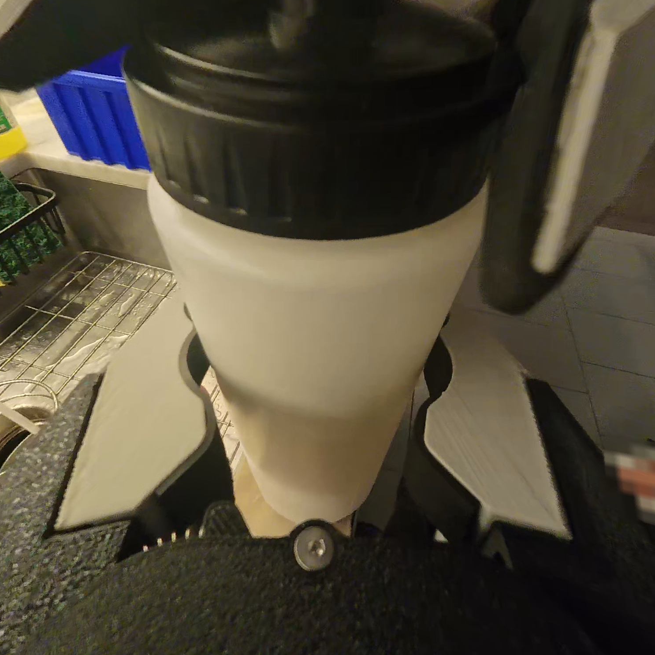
The steel sink at (x=103, y=191) is at a depth of eighteen inches.
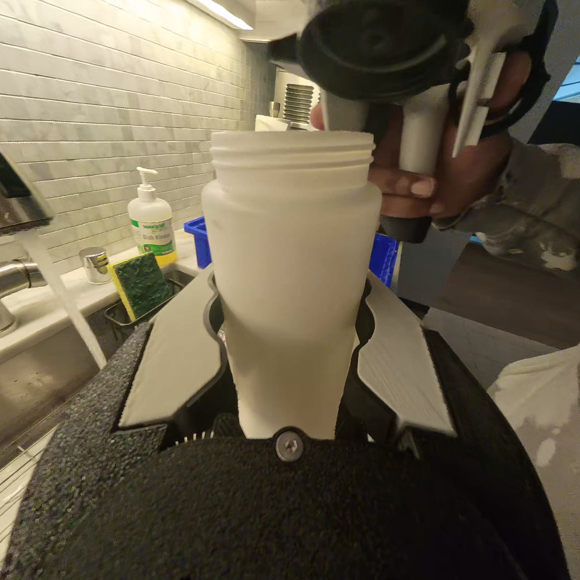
The green-and-yellow sponge at (x=139, y=287) is at a depth of nineteen inches.
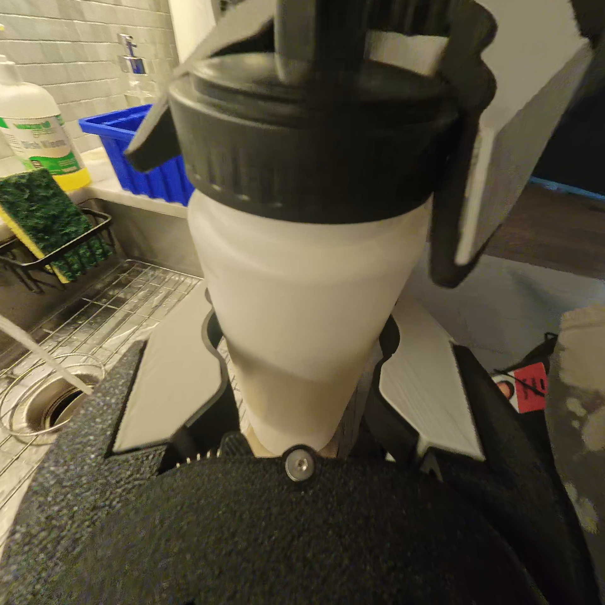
The sink at (x=157, y=229) is at a depth of nineteen inches.
